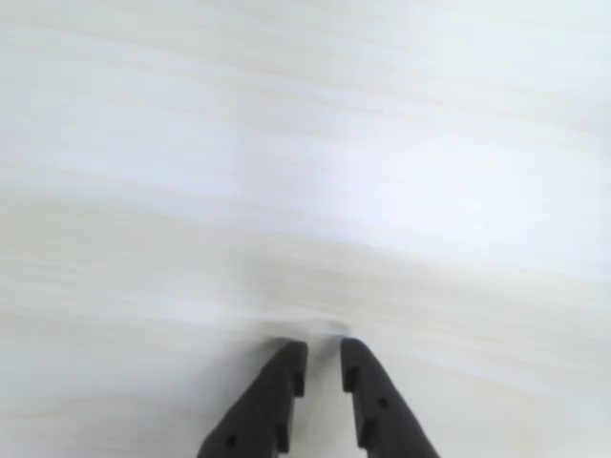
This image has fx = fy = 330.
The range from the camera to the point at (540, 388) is 12 centimeters.
